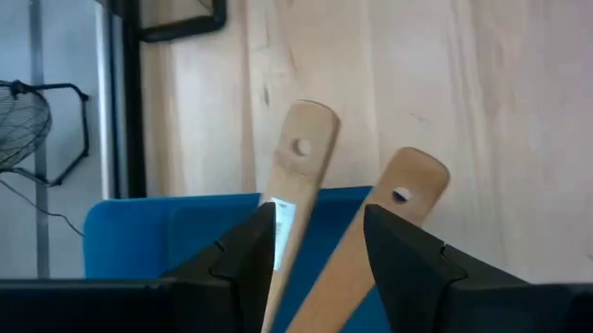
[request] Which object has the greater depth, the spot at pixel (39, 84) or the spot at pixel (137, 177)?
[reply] spot at pixel (39, 84)
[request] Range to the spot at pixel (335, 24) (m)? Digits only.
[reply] 0.21
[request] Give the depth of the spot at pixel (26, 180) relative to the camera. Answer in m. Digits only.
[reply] 1.46
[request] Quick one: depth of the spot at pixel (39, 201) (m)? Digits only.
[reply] 1.43
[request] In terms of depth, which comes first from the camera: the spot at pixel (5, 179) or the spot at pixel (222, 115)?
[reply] spot at pixel (222, 115)
